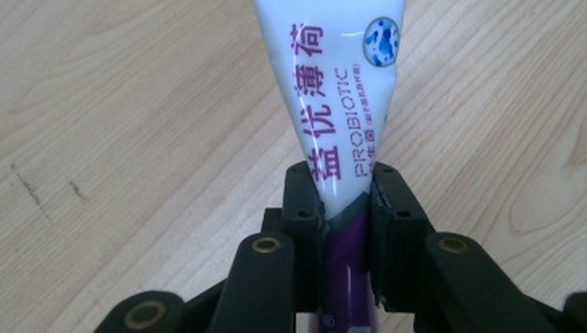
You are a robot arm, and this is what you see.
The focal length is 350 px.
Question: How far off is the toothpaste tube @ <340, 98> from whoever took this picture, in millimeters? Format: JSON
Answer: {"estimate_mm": 81}

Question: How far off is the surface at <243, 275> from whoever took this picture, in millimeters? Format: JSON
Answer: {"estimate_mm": 63}

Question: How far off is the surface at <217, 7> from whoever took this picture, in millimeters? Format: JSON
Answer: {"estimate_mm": 196}

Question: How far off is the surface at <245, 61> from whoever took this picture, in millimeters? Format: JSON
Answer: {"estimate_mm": 189}

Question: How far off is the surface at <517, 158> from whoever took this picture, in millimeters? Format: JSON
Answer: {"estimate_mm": 162}

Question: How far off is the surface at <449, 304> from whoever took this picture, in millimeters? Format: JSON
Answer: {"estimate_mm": 60}

